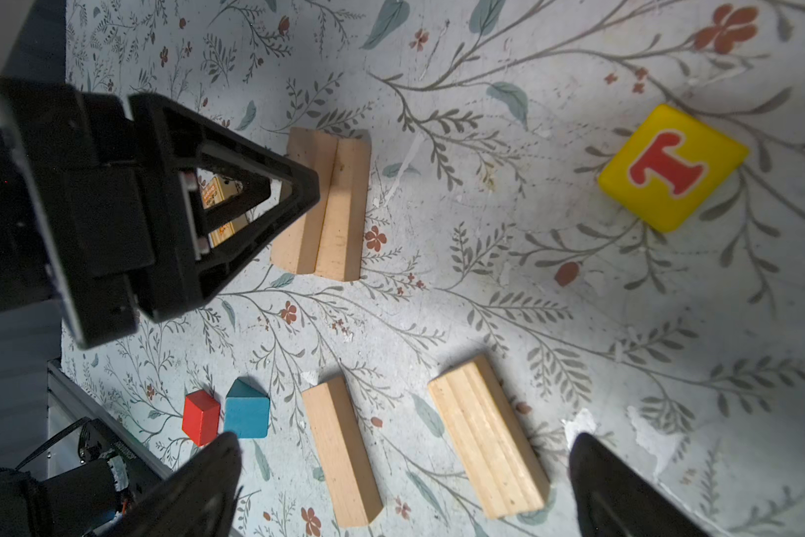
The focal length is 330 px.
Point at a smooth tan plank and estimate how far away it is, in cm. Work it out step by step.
Position in the image: (342, 449)
Edge pixels: (318, 458), (365, 445)
Span in the image = √((365 - 318)² + (458 - 445)²) = 49 px
Physical span ≈ 2.9 cm
Depth = focal length · physical span / span in the image = 330 · 2.9 / 49 = 19.5 cm
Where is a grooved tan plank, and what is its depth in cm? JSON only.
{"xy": [487, 436], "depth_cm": 14.7}
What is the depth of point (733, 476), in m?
0.115
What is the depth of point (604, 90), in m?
0.133
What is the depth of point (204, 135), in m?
0.113
